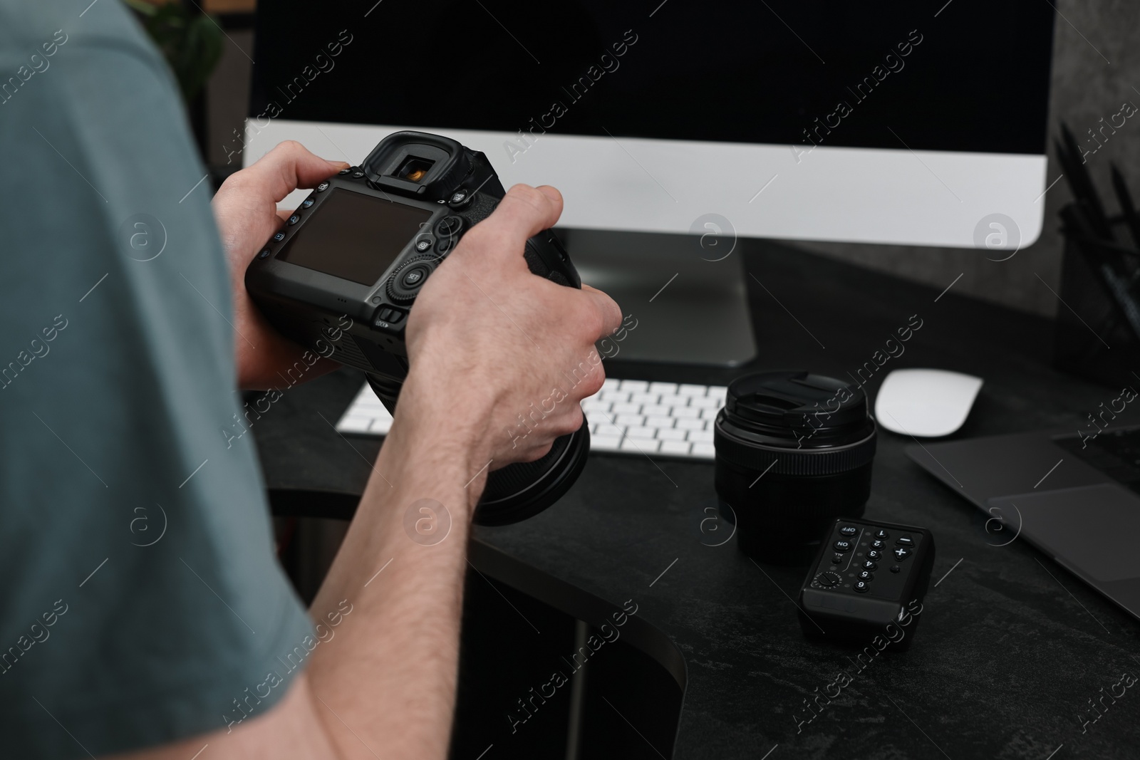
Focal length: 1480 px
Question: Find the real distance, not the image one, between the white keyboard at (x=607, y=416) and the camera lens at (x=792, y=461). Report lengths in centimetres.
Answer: About 19.2 cm

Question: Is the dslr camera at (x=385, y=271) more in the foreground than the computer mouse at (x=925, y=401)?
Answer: Yes

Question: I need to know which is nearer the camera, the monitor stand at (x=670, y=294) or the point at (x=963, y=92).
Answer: The point at (x=963, y=92)

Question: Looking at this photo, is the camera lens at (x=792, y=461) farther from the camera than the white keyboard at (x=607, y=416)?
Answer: No

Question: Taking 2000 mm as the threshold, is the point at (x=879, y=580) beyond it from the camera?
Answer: No

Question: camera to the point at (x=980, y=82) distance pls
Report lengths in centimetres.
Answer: About 97.5 cm

